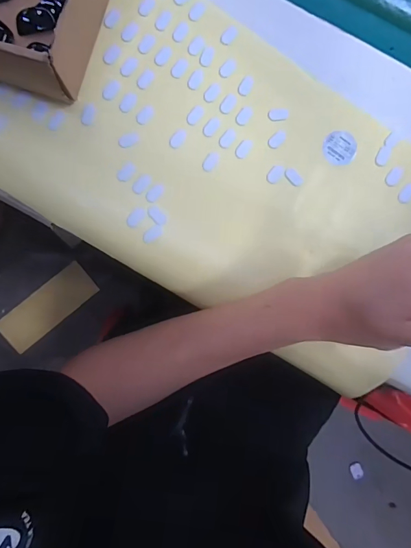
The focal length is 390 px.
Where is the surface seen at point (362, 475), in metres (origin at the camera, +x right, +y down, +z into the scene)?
(0.438, 0.558, 1.161)

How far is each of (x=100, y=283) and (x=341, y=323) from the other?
0.901 meters

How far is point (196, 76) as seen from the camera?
1.070 feet

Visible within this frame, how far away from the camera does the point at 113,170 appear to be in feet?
1.042

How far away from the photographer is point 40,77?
25.8 cm

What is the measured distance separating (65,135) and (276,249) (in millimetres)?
200

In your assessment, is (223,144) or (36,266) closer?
(223,144)

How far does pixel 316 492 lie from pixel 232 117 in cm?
114.5

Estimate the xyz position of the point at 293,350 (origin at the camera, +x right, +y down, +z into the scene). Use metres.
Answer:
(0.083, 0.071, 0.381)

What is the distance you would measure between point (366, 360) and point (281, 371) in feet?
0.475

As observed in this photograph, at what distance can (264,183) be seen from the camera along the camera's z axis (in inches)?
13.17

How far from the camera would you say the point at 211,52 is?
32.6 cm

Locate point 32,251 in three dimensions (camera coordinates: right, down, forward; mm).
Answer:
(-451, -60, 1016)

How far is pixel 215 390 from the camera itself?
0.451 metres

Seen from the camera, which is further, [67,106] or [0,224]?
[0,224]

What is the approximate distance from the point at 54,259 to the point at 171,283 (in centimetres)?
80.6

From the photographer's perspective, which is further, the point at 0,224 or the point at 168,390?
the point at 0,224

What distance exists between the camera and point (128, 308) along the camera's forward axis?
107.6 centimetres

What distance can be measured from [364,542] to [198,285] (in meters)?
1.184

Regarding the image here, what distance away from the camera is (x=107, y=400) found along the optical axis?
0.338 metres

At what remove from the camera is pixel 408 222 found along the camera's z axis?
344mm
